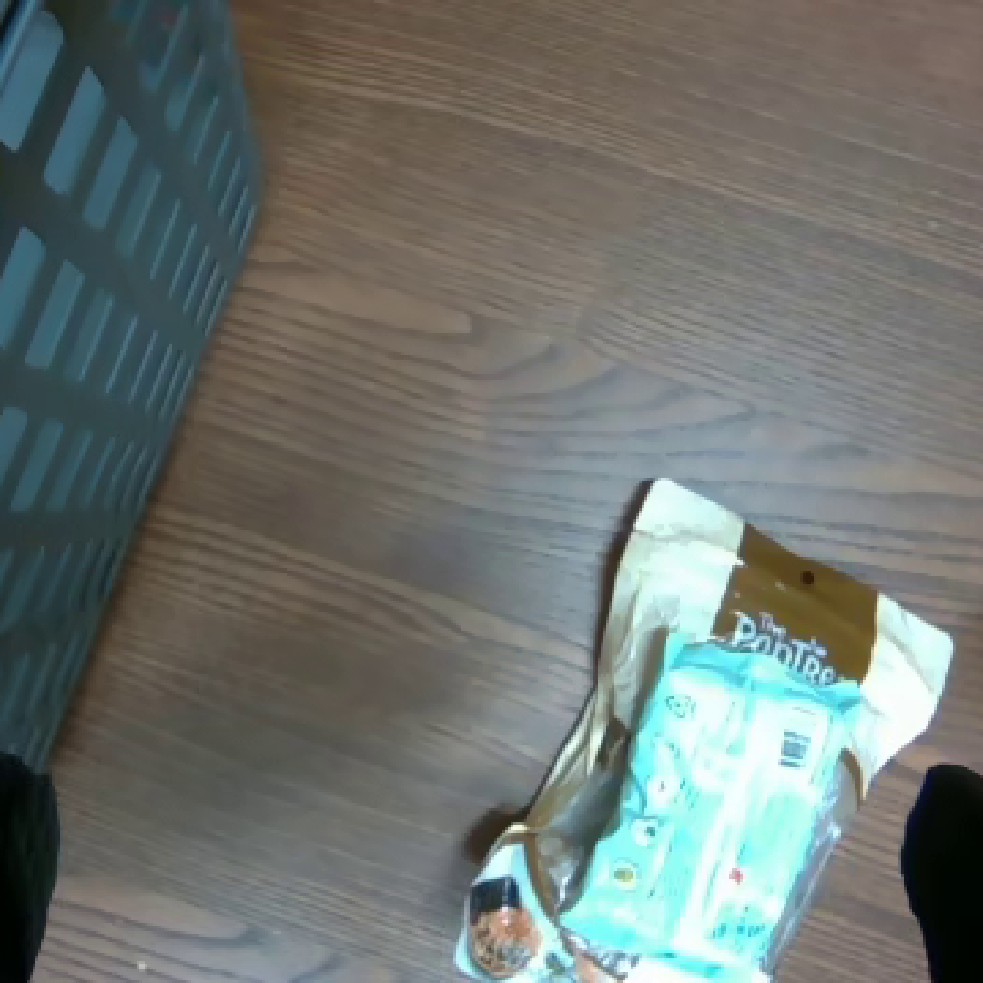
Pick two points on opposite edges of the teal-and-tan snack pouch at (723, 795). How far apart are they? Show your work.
Physical size ~ 11.3 cm
Opposite edges: (571, 729), (835, 844)
Size in the image = sqrt((835 - 571)**2 + (844 - 729)**2) = 288 px
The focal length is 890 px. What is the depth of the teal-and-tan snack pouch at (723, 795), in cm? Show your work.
Distance = focal length * physical size / size in the image = 890 * 11.3 / 288 = 34.9 cm
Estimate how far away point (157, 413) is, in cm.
34.2
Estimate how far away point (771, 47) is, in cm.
41.0
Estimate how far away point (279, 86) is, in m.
0.406
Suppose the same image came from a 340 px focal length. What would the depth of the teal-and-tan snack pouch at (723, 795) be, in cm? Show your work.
Distance = focal length * physical size / size in the image = 340 * 11.3 / 288 = 13.3 cm
